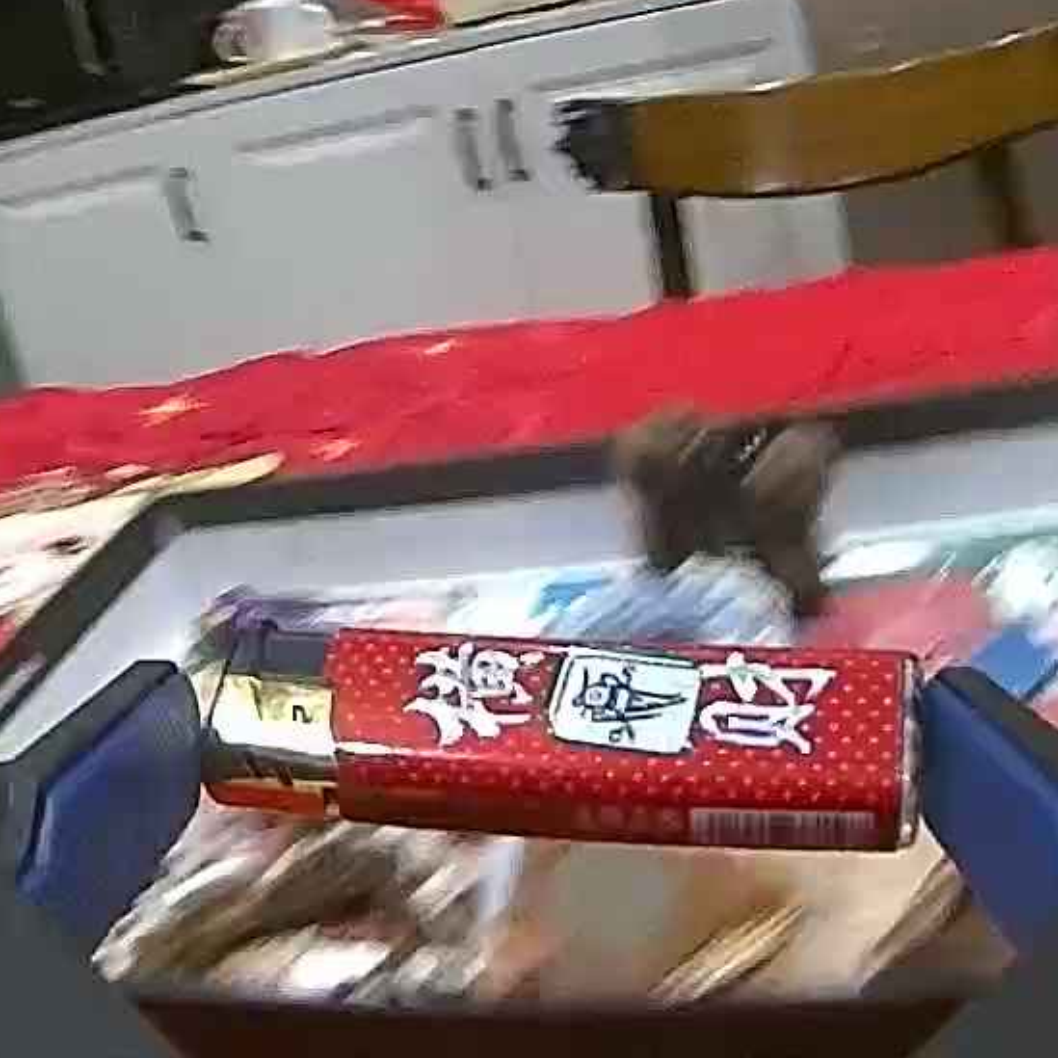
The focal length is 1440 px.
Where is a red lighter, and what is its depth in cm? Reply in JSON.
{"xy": [554, 739], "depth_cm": 13.4}
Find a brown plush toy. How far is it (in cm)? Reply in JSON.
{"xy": [746, 486], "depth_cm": 34.3}
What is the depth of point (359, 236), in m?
1.98
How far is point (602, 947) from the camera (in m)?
0.23
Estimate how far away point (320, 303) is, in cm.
203.0
